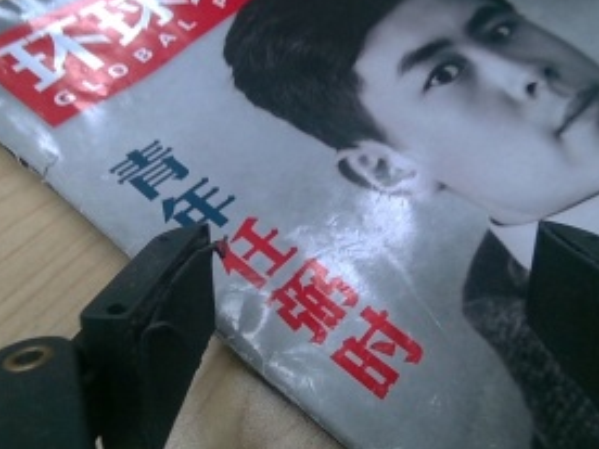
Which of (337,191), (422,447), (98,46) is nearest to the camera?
(422,447)

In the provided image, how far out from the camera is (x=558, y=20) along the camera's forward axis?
0.547 feet

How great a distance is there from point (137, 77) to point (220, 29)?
0.112 feet

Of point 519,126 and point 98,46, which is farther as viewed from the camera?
point 98,46

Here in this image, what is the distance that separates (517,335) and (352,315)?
0.040 meters

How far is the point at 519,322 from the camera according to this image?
112mm

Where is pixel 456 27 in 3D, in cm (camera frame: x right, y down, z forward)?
(5.6, -7.0, 16.5)

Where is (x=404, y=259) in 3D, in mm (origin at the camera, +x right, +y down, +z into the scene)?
(27, 9, 121)

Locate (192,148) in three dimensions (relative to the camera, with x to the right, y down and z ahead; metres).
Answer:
(-0.031, -0.022, 0.140)

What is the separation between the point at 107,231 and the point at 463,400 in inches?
3.84

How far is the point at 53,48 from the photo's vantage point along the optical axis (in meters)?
0.162

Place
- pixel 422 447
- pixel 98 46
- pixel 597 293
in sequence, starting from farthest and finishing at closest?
pixel 98 46
pixel 422 447
pixel 597 293

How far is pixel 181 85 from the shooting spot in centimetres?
15.3

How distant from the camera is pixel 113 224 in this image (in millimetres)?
127

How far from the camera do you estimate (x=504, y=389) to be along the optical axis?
4.11 inches

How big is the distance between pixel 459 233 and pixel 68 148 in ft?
0.373

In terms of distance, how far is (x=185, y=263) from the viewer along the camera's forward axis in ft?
0.258

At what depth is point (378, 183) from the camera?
5.23 inches

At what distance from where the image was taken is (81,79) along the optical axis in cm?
15.4

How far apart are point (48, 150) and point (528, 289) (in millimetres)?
135

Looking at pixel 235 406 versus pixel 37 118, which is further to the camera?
pixel 37 118

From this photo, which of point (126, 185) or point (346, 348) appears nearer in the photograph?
point (346, 348)
